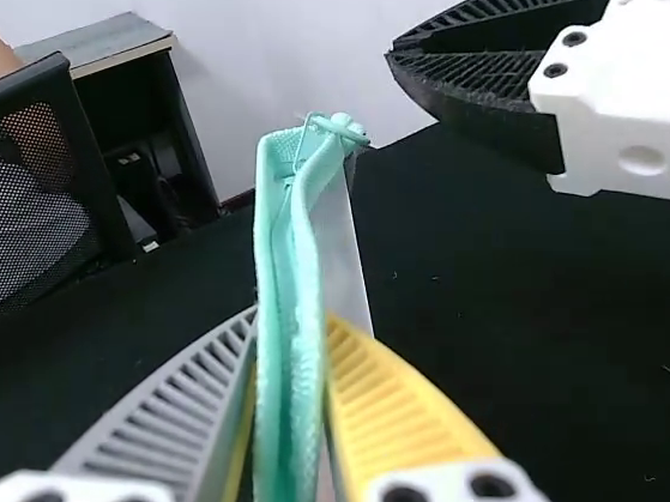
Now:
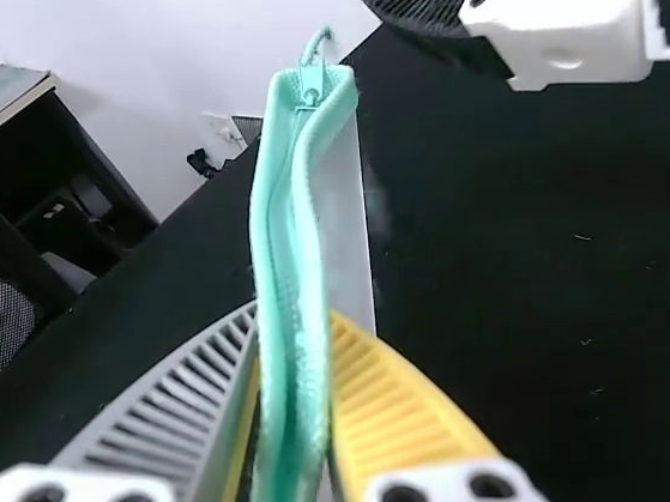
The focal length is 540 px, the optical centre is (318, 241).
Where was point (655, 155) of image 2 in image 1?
out of view
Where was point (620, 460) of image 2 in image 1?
out of view
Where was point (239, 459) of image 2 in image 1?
on the gripper
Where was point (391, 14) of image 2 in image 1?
moved
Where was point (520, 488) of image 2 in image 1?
on the gripper
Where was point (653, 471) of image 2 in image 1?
out of view
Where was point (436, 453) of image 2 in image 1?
on the gripper
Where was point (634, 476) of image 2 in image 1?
out of view
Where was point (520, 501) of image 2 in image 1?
on the gripper
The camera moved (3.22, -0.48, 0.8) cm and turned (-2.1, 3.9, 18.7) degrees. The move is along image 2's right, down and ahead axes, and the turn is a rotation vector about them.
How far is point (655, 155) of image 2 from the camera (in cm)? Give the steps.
Match in image 1: out of view, so can't triangulate
Estimated depth ~ 33.4 cm
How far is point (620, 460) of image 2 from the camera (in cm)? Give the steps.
Match in image 1: out of view, so can't triangulate
Estimated depth ~ 23.7 cm
